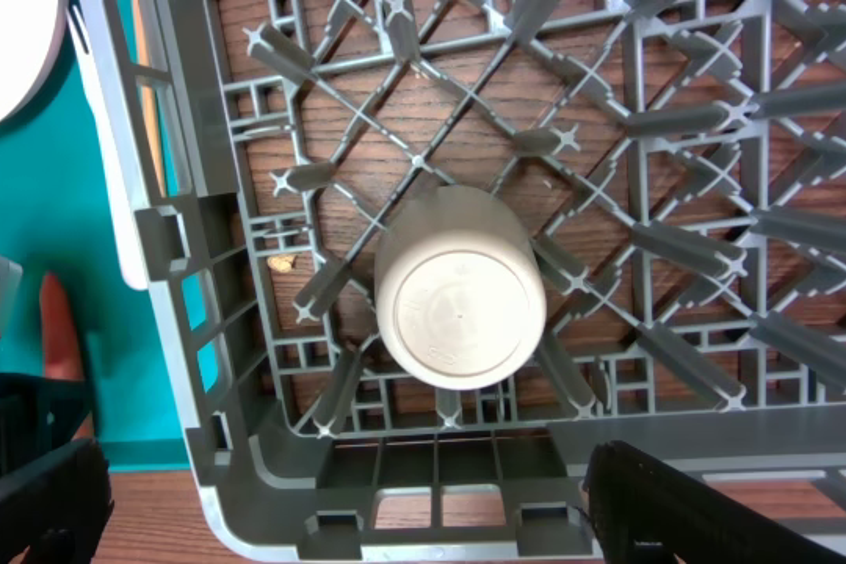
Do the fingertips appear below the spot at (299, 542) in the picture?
No.
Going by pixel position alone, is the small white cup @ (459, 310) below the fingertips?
No.
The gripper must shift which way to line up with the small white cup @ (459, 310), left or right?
From what I can see, right.
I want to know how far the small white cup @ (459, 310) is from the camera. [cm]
About 16.9cm.
